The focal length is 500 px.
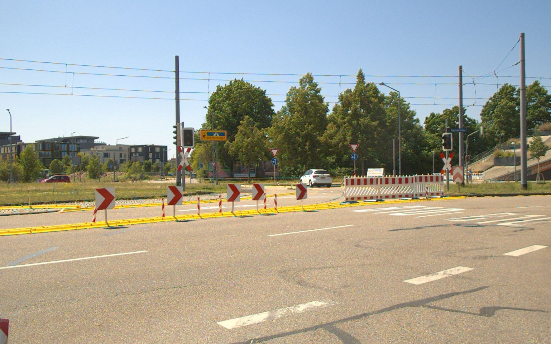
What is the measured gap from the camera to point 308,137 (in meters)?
61.3

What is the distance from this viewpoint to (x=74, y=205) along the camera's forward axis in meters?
16.8

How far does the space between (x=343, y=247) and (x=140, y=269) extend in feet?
12.2

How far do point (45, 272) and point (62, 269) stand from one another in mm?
252

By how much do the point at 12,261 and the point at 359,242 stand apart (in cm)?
615

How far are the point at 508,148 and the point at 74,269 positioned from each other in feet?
258

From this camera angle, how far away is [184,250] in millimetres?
8942

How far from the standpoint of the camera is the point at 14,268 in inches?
296

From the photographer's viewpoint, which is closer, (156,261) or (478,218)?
(156,261)

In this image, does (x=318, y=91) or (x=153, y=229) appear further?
(x=318, y=91)

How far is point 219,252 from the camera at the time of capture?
8.77 metres

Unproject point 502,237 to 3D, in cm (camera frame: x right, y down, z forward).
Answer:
(476, 131, 1053)

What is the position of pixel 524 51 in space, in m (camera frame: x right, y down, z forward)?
(14.22, -6.59, 28.55)

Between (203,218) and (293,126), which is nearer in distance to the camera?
(203,218)

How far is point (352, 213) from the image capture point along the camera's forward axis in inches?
623

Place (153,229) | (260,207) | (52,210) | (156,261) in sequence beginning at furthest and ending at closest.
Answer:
1. (260,207)
2. (52,210)
3. (153,229)
4. (156,261)

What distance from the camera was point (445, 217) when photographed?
1482 centimetres

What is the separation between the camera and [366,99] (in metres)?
55.1

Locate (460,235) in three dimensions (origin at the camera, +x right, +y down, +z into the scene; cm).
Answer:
(397, 130, 1076)

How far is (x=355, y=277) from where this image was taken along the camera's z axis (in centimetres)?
691

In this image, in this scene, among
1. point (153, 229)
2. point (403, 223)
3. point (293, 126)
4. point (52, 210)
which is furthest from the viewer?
point (293, 126)

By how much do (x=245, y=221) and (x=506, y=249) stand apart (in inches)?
263

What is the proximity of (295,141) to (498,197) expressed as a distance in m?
39.7
